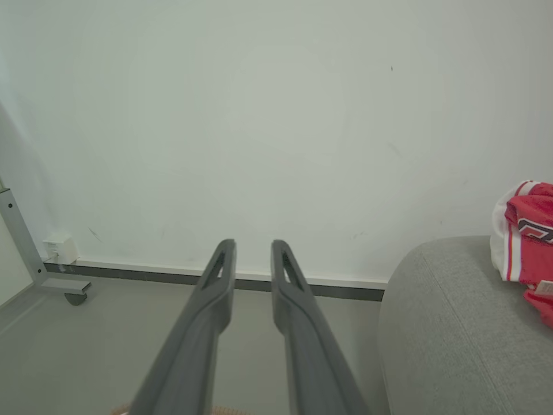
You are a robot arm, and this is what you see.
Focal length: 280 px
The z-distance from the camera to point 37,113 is 77 centimeters.
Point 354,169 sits 69 centimeters from the camera.
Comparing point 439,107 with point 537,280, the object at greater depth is point 439,107.
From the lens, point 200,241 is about 85 centimeters away.
